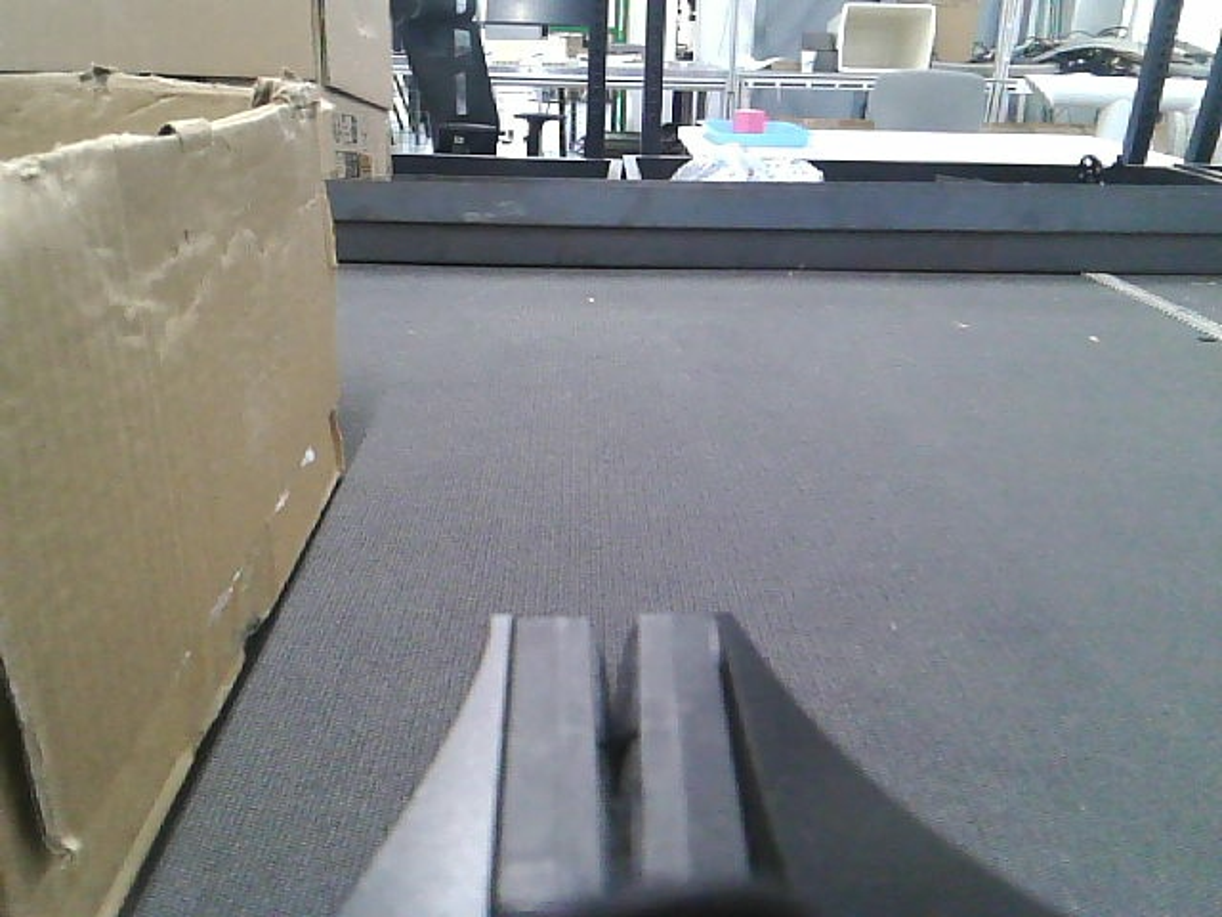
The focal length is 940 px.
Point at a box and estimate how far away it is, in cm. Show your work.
Position in the image: (172, 459)
Endpoints: (170, 125), (170, 801)
Span in the image = 801 - 125 = 676 px
Actual span ≈ 20.4 cm
Depth = focal length × actual span / span in the image = 940 × 20.4 / 676 = 28.4 cm
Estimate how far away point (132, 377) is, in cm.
25.6
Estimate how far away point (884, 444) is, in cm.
54.8
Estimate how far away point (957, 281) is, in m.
0.879
